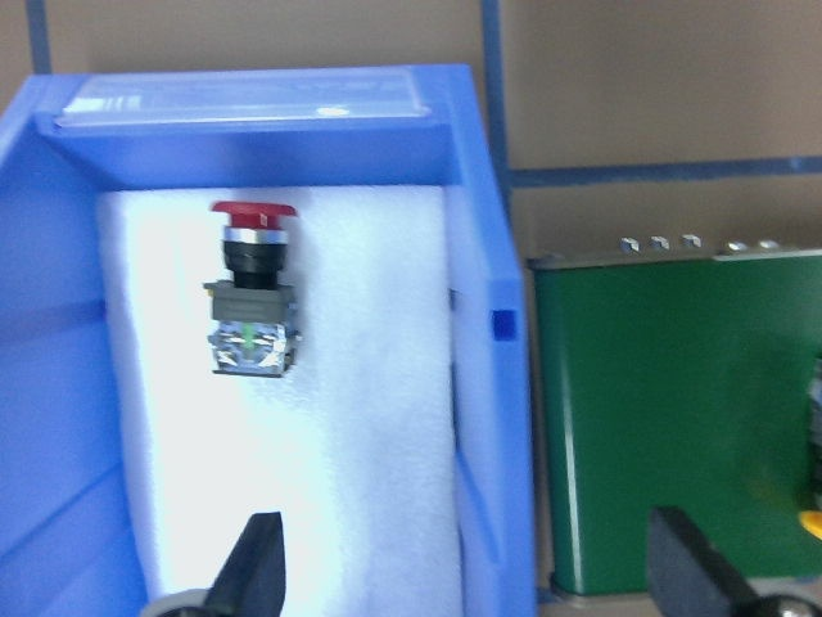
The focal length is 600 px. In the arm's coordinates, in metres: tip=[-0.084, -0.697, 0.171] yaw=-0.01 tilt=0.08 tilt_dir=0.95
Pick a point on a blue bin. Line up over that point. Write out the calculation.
Blue bin: pixel (78, 140)
Where the gripper would land: (428, 409)
Gap right in the picture ≈ -0.151 m
Gap up in the picture ≈ 0.128 m
Picture right, in the arm's axes = (cos(yaw), sin(yaw)) = (cos(-0.01), sin(-0.01)) = (1.000, -0.010)
Picture up, in the arm's axes = (-sin(yaw), cos(yaw)) = (0.010, 1.000)
Move = gap right × picture right + gap up × picture up = -0.151 × (1.000, -0.010) + 0.128 × (0.010, 1.000) = (-0.150, 0.130) m
Target = tip + move = (-0.084, -0.697) + (-0.150, 0.130) = (-0.234, -0.567) m
Distance to move = √((-0.150)² + 0.130²) = 0.198 m
Already lined up (within 0.02 m)? 0.198 ≥ 0.02, so no
